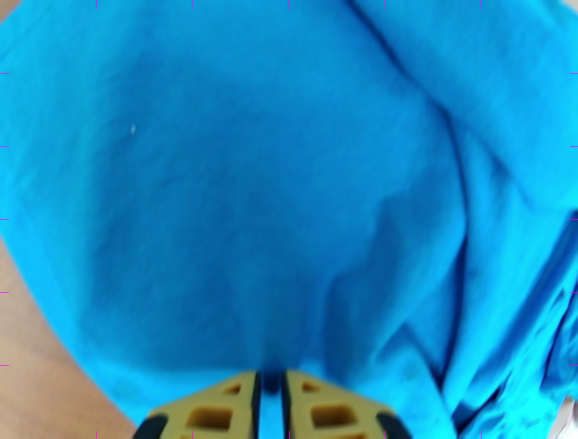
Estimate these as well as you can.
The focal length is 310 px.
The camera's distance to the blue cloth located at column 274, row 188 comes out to 8.3 cm.
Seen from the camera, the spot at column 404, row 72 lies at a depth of 7.5 cm.
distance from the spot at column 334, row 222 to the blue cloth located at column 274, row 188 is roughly 1.9 cm
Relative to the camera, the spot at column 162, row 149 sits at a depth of 7.9 cm.
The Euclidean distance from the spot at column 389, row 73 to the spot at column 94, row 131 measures 8.8 cm.
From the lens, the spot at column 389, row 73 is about 7.5 cm away.
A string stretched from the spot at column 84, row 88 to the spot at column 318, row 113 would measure 7.2 cm.
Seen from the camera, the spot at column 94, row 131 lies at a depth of 7.4 cm.
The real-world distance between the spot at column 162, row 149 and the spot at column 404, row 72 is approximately 7.4 cm.
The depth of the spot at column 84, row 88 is 7.1 cm.
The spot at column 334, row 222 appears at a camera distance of 8.6 cm.
